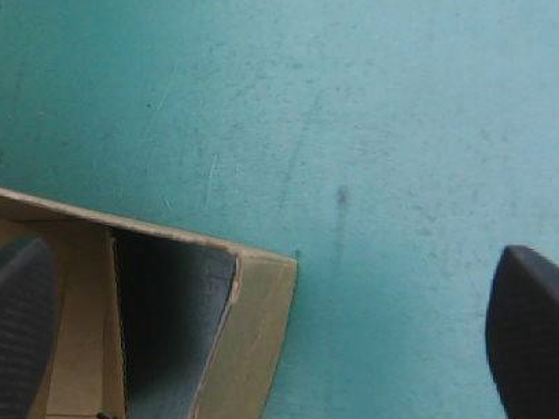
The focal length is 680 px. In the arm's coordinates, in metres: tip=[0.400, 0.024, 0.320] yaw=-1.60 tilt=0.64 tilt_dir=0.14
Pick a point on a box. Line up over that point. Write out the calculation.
Box: at (173, 318)
Going straight down, the gripper lands at: (320, 294)
Error right in the image ≈ -0.076 m
Error up in the image ≈ -0.012 m
Image right, in the arm's axes = (cos(yaw), sin(yaw)) = (cos(-1.60), sin(-1.60)) = (-0.029, -1.000)
Image up, in the arm's axes = (-sin(yaw), cos(yaw)) = (1.000, -0.029)
Move = error right * image right + error up * image up = -0.076 * (-0.029, -1.000) + (-0.012) * (1.000, -0.029) = (-0.010, 0.076) m
New position = tip + move = (0.400, 0.024) + (-0.010, 0.076) = (0.390, 0.100) m
Distance to move = sqrt((-0.010)^2 + 0.076^2) = 0.077 m
Lined up already (within 0.02 m)? 0.077 >= 0.02, so no
